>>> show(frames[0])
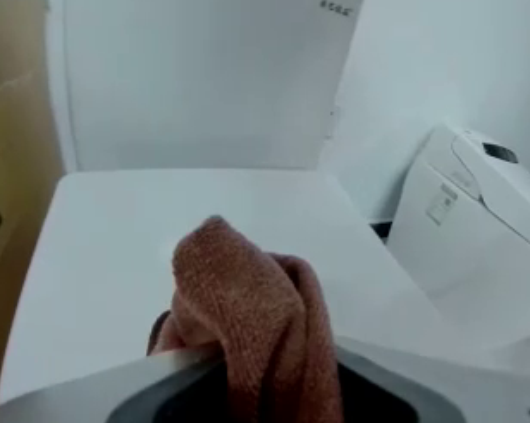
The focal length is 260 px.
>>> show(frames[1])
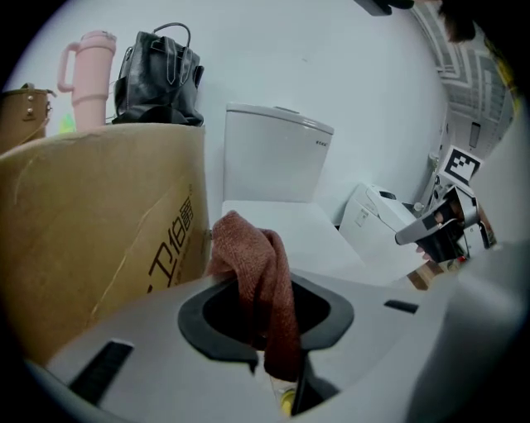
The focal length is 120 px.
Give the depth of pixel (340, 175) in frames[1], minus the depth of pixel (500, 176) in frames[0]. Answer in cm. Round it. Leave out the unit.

25

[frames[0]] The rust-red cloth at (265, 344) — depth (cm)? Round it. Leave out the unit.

7

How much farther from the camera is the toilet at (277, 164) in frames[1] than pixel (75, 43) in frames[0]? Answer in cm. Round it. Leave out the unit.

17

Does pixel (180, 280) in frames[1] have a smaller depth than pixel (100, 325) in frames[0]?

No

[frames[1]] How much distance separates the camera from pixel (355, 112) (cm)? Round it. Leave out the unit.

51

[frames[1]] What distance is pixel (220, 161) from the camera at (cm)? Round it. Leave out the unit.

52

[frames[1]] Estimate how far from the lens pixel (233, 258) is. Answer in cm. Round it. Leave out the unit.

8

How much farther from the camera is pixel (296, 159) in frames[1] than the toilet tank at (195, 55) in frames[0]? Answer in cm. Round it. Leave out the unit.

12

